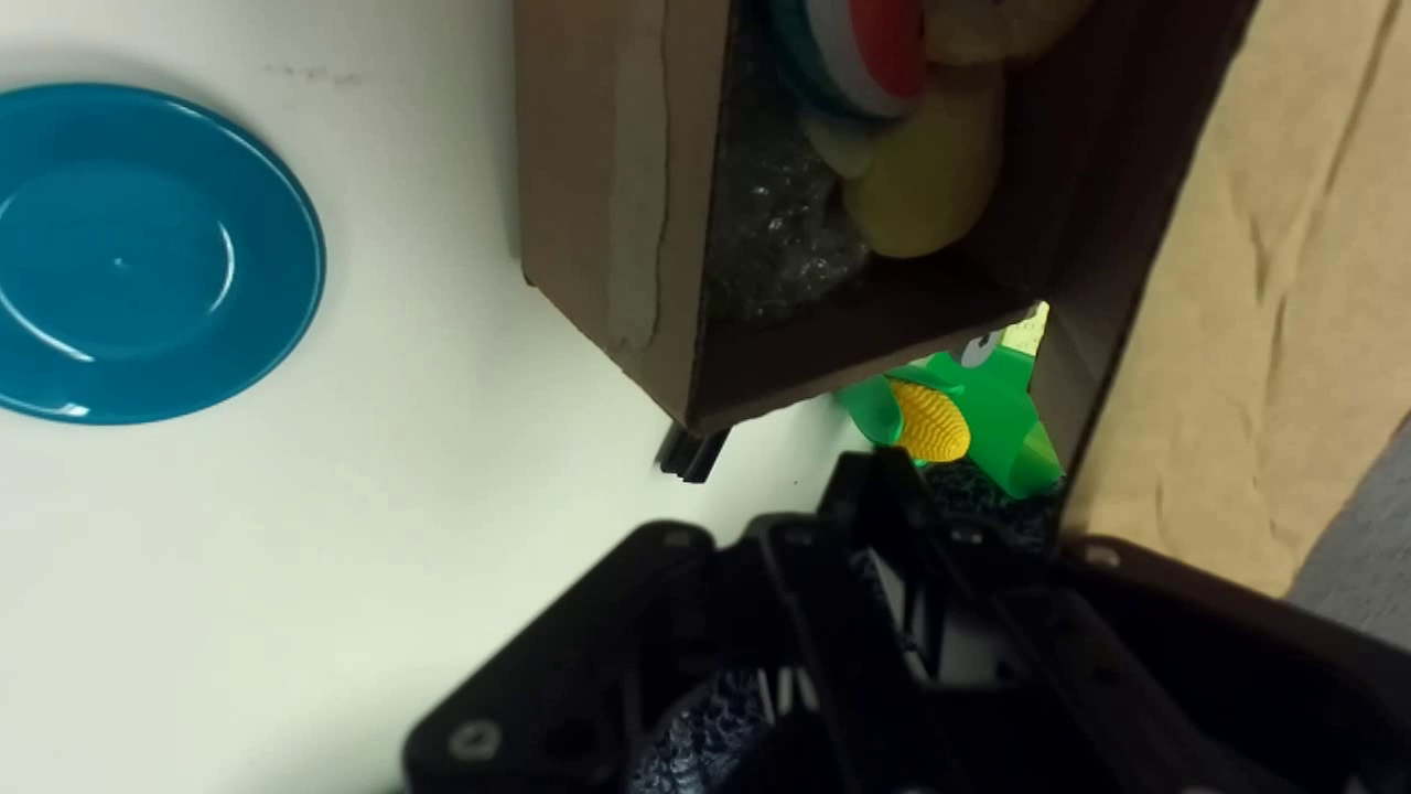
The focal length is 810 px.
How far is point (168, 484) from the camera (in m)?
0.272
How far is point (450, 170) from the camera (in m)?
0.269
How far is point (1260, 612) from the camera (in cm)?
10.5
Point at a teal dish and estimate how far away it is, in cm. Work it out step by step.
Pixel: (159, 222)
Endpoints: (162, 95), (162, 418)
Apparent span = 418 - 95 = 323 px
Actual span ≈ 9.5 cm
Depth = focal length · actual span / apparent span = 810 · 9.5 / 323 = 23.8 cm
